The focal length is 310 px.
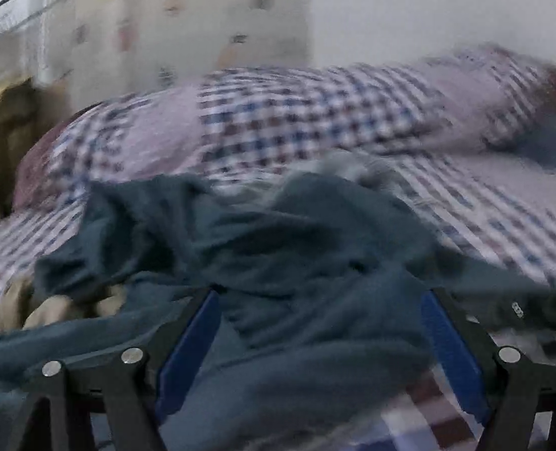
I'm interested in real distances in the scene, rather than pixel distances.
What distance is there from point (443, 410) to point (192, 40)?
1.33 metres

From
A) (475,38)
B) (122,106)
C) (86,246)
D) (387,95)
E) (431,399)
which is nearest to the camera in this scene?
(431,399)

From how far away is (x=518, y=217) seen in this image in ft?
1.40

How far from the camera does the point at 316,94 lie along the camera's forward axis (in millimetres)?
735

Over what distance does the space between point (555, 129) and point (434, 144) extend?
514mm

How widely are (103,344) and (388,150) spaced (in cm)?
73.7

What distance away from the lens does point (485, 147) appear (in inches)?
30.73

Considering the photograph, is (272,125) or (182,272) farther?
(272,125)

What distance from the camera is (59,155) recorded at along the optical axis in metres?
0.67

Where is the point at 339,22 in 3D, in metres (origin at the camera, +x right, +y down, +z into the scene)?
(0.225, -0.817, 1.038)

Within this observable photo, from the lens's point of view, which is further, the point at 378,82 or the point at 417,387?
the point at 378,82

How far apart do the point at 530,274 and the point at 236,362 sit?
0.37 m

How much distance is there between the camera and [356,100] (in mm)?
721

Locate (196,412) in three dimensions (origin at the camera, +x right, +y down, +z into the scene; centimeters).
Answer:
(-5.3, 11.2, 15.9)

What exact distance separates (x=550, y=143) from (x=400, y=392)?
1026mm

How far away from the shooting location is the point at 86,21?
3.156ft

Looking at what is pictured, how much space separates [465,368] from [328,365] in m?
0.14

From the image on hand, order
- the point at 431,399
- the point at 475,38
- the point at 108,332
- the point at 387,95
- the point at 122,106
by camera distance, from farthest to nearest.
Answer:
the point at 475,38 > the point at 122,106 > the point at 387,95 > the point at 108,332 > the point at 431,399

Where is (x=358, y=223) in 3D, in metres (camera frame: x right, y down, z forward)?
(0.084, -0.001, 0.320)

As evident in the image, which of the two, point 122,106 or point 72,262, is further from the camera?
point 122,106

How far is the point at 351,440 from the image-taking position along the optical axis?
0.17 m

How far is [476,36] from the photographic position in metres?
1.03

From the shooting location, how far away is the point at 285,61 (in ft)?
3.65
